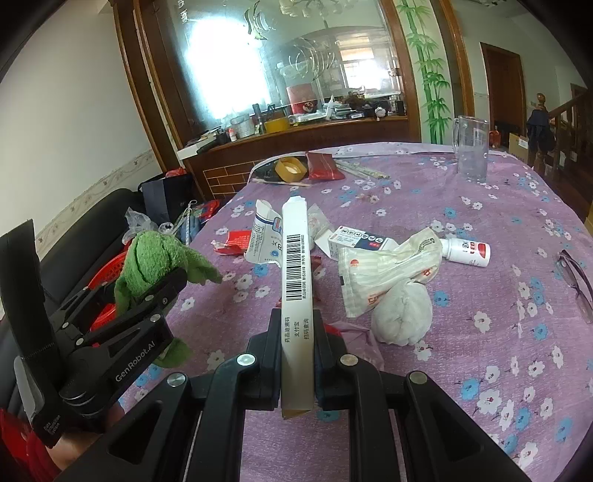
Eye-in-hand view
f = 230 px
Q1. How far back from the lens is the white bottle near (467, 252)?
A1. I'd estimate 21.9 centimeters.

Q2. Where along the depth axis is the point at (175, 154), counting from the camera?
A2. Close to 133.8 centimeters.

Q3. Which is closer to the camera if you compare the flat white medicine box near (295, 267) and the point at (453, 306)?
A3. The flat white medicine box near (295, 267), it seems.

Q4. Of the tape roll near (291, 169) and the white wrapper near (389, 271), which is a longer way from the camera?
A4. My answer is the tape roll.

